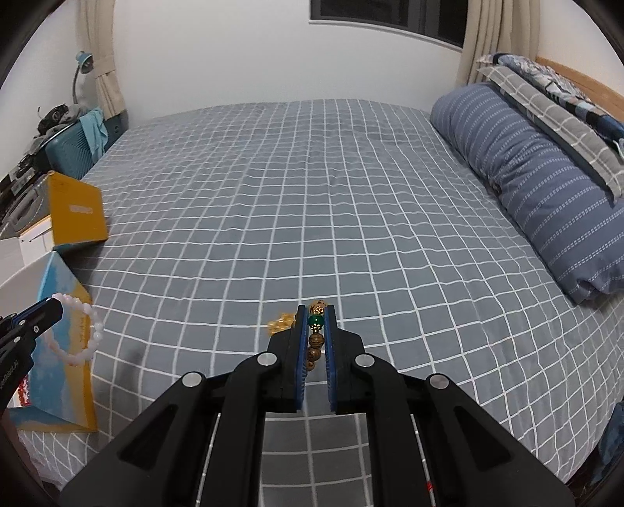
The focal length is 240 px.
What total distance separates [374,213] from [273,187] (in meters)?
0.220

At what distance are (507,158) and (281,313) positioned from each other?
62.7 cm

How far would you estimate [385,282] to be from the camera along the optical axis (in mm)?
319

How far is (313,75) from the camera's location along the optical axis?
814 millimetres

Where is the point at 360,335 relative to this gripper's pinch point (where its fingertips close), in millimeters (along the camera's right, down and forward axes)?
(48, 57, 133)

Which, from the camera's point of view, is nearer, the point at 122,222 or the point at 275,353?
the point at 275,353

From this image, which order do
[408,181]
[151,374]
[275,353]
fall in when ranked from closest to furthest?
[275,353] → [151,374] → [408,181]

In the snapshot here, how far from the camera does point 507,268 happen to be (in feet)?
1.071

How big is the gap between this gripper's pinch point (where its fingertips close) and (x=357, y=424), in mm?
149

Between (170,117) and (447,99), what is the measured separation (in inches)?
45.87

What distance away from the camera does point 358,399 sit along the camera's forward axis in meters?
0.060

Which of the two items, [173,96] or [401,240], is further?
[173,96]

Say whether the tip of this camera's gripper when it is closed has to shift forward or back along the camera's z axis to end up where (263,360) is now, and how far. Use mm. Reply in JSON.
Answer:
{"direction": "back", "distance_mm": 58}

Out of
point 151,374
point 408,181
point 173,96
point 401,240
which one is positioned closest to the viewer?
point 151,374

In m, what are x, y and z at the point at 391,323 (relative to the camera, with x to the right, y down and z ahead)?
(0.089, 0.085, 0.272)

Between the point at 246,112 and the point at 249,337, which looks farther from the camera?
the point at 246,112

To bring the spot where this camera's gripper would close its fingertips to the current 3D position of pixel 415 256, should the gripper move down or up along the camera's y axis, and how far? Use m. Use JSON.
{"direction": "up", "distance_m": 0.033}

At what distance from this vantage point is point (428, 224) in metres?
0.422

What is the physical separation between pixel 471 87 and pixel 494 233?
23.26 inches

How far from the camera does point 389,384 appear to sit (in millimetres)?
61

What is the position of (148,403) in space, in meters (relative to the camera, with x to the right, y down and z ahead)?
(-0.191, 0.168, 0.181)

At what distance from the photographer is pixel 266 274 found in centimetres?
32.6

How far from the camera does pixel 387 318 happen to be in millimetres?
277

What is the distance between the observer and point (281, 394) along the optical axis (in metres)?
0.061

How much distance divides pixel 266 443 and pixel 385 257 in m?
0.295

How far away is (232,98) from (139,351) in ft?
3.444

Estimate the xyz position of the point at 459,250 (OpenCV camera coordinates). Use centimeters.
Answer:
(24.7, -0.6, 36.9)
